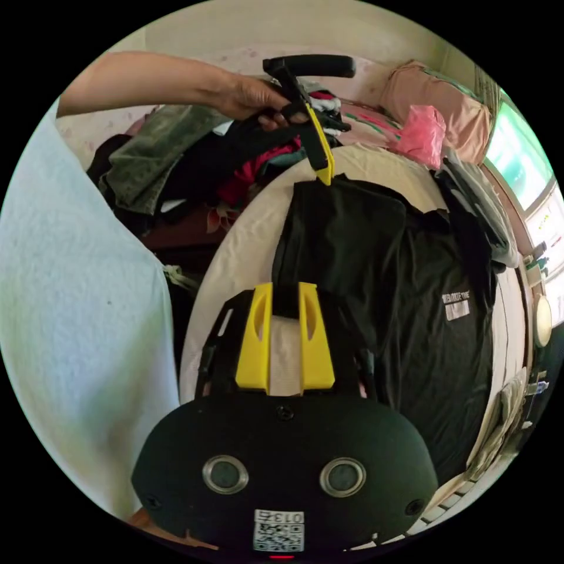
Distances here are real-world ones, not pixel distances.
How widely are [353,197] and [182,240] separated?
0.38 metres

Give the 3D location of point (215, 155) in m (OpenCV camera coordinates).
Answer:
(-0.144, -0.278, 0.269)

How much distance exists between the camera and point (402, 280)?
0.694 ft

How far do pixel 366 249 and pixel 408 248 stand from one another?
0.09 m

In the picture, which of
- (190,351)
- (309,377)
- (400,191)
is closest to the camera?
(309,377)

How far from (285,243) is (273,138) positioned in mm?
278

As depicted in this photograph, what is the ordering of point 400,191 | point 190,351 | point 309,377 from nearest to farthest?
point 309,377, point 190,351, point 400,191

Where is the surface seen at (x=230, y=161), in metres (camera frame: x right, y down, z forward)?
(-0.113, -0.268, 0.282)

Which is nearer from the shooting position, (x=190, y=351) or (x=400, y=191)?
(x=190, y=351)

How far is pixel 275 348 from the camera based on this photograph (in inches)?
7.40

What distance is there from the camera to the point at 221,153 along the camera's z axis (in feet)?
0.88

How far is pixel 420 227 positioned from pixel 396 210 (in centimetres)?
7.1

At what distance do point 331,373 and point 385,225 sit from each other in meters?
0.26

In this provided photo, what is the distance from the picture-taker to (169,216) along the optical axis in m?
0.33

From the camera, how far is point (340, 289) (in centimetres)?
20.4

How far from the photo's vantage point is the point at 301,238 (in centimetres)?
22.7

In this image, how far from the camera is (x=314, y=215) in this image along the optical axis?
236 mm

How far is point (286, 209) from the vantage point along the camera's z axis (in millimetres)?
248

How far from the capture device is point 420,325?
0.19 metres

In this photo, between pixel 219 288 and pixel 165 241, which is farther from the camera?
pixel 165 241

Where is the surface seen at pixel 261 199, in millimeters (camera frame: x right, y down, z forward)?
(-38, -148, 256)

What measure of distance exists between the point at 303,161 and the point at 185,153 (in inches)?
10.45

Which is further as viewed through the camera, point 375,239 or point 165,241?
point 165,241
